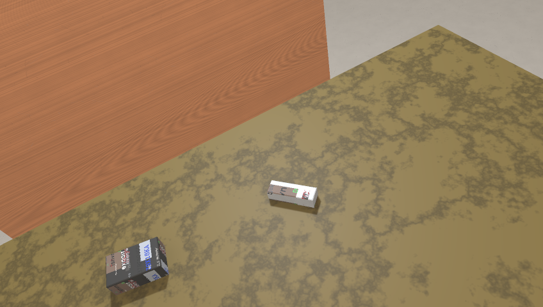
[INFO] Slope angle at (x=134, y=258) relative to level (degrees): 0°
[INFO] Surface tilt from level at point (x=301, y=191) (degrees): 0°
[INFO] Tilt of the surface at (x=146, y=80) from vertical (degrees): 0°
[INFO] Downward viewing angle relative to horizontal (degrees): 48°
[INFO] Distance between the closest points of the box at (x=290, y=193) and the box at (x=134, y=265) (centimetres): 12.7 centimeters
